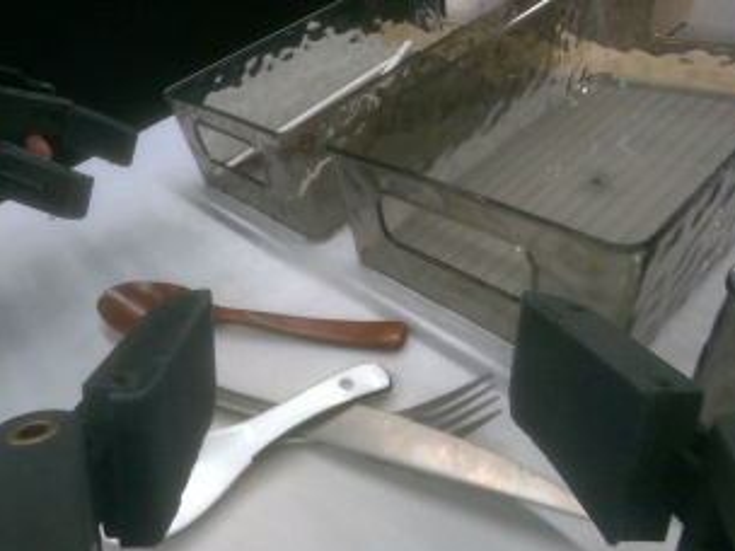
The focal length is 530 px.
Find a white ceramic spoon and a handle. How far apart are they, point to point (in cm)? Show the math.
White ceramic spoon: at (233, 443), depth ≈ 22.1 cm
Handle: at (363, 380), depth ≈ 22.9 cm
Gap in the image plane ≈ 6.1 cm
Depth gap = 22.9 - 22.1 = 0.8 cm
Straight-line distance = sqrt(gap in the image plane^2 + depth gap^2) = sqrt(6.1^2 + 0.8^2) = 6.2 cm
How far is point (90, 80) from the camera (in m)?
1.178
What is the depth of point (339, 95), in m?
0.476
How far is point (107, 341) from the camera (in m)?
0.310
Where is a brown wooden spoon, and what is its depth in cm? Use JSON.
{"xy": [129, 298], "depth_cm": 30.2}
